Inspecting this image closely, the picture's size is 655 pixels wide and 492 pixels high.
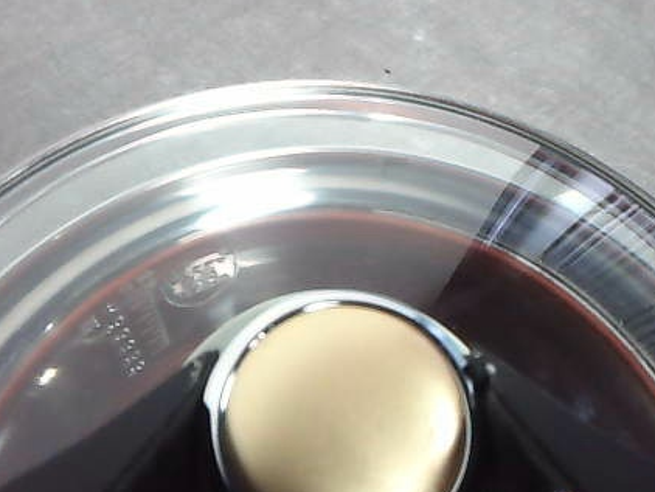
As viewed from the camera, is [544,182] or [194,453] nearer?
[194,453]

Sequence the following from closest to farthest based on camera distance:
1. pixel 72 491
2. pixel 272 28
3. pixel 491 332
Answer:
pixel 72 491 → pixel 491 332 → pixel 272 28

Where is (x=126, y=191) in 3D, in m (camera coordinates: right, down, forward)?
(-0.053, -0.014, 0.188)

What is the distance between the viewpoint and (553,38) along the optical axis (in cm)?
47.0

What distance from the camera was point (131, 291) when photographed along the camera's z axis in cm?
18.3

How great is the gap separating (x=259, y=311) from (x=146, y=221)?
0.262 feet

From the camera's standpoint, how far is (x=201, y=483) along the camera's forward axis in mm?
112

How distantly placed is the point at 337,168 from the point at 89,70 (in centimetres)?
31.3

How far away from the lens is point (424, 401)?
0.344 ft

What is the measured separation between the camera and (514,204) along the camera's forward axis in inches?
7.41

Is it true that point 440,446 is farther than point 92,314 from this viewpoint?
No

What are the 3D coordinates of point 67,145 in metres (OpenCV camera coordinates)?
(-0.069, -0.027, 0.189)

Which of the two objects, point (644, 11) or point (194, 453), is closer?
point (194, 453)

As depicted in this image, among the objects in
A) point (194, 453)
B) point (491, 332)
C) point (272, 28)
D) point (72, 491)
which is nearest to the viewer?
point (72, 491)

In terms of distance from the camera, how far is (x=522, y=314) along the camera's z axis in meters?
0.18

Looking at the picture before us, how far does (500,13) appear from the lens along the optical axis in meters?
0.48

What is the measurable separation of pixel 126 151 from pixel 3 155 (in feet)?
0.87

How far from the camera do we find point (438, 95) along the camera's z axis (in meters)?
0.44

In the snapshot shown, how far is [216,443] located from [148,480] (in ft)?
0.05

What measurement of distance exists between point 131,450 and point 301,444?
0.93 inches

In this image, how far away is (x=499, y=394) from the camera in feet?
0.35

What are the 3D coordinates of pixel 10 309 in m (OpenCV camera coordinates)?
(-0.078, 0.016, 0.176)

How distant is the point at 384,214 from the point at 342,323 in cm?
8.5
